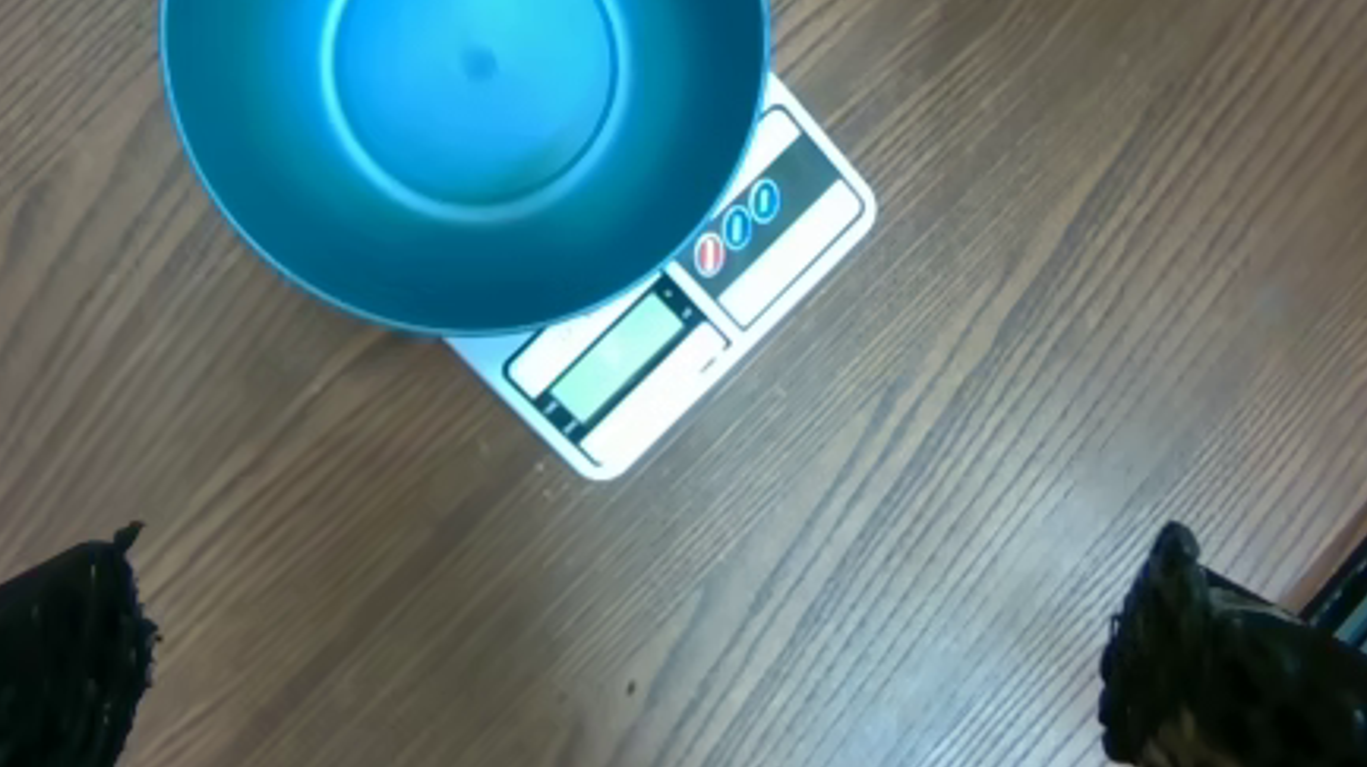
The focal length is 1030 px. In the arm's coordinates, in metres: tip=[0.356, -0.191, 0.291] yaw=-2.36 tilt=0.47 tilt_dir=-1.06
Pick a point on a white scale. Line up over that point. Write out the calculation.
White scale: pixel (598, 377)
Where the gripper would land: (536, 329)
Gap right in the image ≈ 0.022 m
Gap up in the image ≈ -0.018 m
Image right, in the arm's axes = (cos(yaw), sin(yaw)) = (cos(-2.36), sin(-2.36)) = (-0.710, -0.704)
Image up, in the arm's axes = (-sin(yaw), cos(yaw)) = (0.704, -0.710)
Move = gap right · image right + gap up · image up = 0.022 · (-0.710, -0.704) + (-0.018) · (0.704, -0.710) = (-0.028, -0.003) m
New position = tip + move = (0.356, -0.191) + (-0.028, -0.003) = (0.328, -0.194) m
Length of the move = √((-0.028)² + (-0.003)²) = 0.028 m
Lined up before the move (within 0.02 m)? 0.028 ≥ 0.02, so no
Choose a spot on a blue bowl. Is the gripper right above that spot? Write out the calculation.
Blue bowl: pixel (465, 4)
Where the gripper would land: (536, 329)
Gap right in the image ≈ -0.026 m
Gap up in the image ≈ 0.110 m
Image right, in the arm's axes = (cos(yaw), sin(yaw)) = (cos(-2.36), sin(-2.36)) = (-0.710, -0.704)
Image up, in the arm's axes = (-sin(yaw), cos(yaw)) = (0.704, -0.710)
Move = gap right · image right + gap up · image up = -0.026 · (-0.710, -0.704) + 0.110 · (0.704, -0.710) = (0.096, -0.060) m
New position = tip + move = (0.356, -0.191) + (0.096, -0.060) = (0.452, -0.251) m
Length of the move = √(0.096² + (-0.060)²) = 0.113 m
Lined up (within 0.02 m)? 0.113 ≥ 0.02, so no
